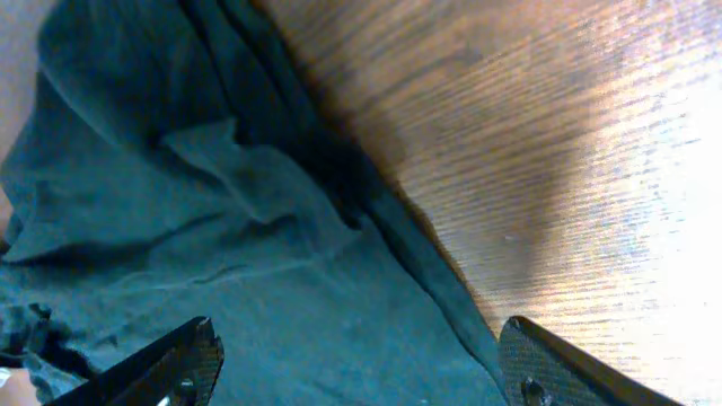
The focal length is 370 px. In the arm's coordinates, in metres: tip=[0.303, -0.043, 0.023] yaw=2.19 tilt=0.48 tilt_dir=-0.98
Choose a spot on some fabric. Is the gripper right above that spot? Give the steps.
Fabric: at (204, 209)
Where the gripper would land: (404, 270)
Error right in the image: about -0.090 m
Error up in the image: about 0.004 m
Image right, in the arm's axes = (cos(yaw), sin(yaw)) = (cos(2.19), sin(2.19)) = (-0.580, 0.814)
Image up, in the arm's axes = (-sin(yaw), cos(yaw)) = (-0.814, -0.580)
Move = error right * image right + error up * image up = -0.090 * (-0.580, 0.814) + 0.004 * (-0.814, -0.580) = (0.049, -0.076) m
New position = tip + move = (0.303, -0.043) + (0.049, -0.076) = (0.352, -0.119) m
Length of the move = sqrt(0.049^2 + (-0.076)^2) = 0.090 m
Lined up (within 0.02 m)? 0.090 >= 0.02, so no
